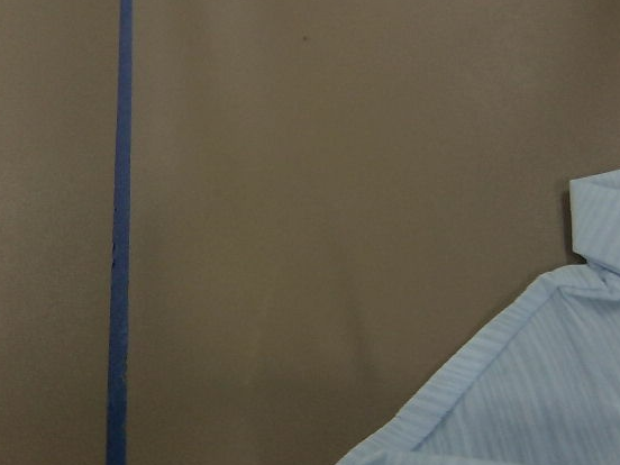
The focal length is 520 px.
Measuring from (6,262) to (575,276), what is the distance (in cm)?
30.5

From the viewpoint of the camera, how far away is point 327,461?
23.2 centimetres

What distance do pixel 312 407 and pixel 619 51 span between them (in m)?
0.257

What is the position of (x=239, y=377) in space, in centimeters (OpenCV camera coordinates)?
(-3.4, 7.0, 25.3)

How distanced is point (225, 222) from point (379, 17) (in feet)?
0.538

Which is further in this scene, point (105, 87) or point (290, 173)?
point (105, 87)

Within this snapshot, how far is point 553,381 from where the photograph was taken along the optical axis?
0.230 m

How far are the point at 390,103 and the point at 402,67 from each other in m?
0.027

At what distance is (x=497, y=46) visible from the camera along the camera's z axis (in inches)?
12.05

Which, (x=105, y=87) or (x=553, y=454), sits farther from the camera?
(x=105, y=87)

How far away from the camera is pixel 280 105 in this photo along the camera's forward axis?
12.37 inches

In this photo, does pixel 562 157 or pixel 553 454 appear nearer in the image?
pixel 553 454

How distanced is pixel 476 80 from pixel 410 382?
0.174m

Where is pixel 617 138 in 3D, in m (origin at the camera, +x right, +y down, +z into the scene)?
(0.161, -0.049, 0.272)

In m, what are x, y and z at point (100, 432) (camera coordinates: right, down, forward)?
(-0.101, 0.097, 0.253)

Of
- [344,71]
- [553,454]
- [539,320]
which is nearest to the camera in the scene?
[553,454]

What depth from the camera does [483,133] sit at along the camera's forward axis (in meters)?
0.285

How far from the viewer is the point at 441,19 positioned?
0.320m

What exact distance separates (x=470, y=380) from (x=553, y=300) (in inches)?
2.16

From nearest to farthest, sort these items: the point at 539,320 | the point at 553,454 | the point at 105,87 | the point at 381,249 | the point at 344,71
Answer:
the point at 553,454 < the point at 539,320 < the point at 381,249 < the point at 344,71 < the point at 105,87

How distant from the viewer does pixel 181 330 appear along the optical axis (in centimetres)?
26.7

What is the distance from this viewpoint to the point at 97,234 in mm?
298

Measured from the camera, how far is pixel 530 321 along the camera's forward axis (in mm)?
241
